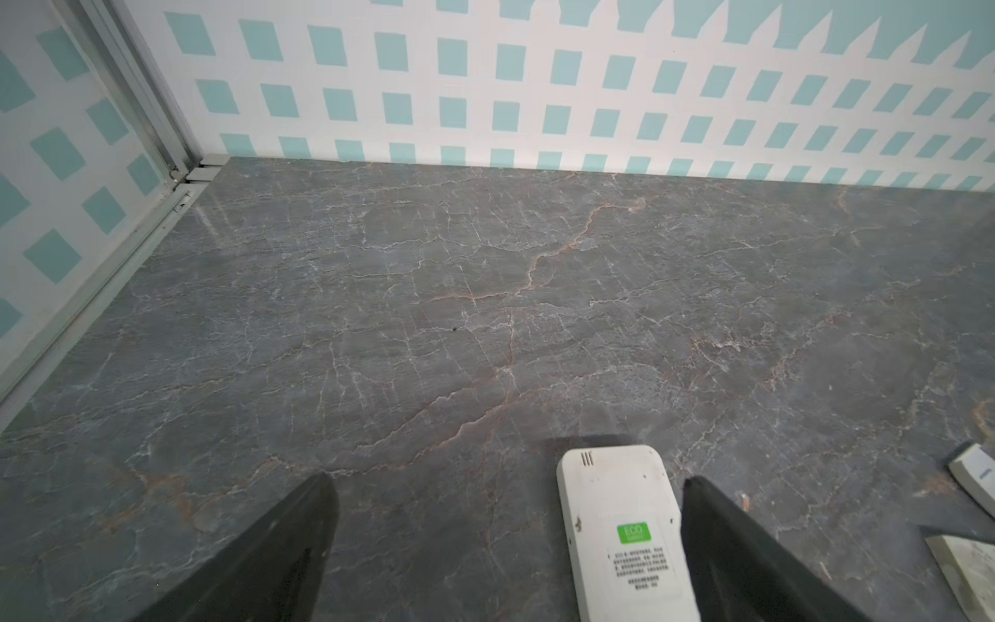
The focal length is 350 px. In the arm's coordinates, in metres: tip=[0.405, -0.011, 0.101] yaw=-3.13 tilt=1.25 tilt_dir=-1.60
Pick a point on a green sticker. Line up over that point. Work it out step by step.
Green sticker: at (625, 538)
Spot straight below the gripper: (480, 570)
Gap right in the picture: about 0.064 m
Gap up in the picture: about 0.009 m
Picture right, in the arm's axes = (cos(yaw), sin(yaw)) = (cos(-3.13), sin(-3.13)) = (-1.000, -0.012)
Picture up, in the arm's axes = (-sin(yaw), cos(yaw)) = (0.012, -1.000)
Move = gap right * picture right + gap up * picture up = 0.064 * (-1.000, -0.012) + 0.009 * (0.012, -1.000) = (-0.064, -0.010) m
Goal = tip + move = (0.405, -0.011) + (-0.064, -0.010) = (0.341, -0.021) m
Distance to move = sqrt((-0.064)^2 + (-0.010)^2) = 0.065 m
Already lined up (within 0.02 m)? 0.065 >= 0.02, so no
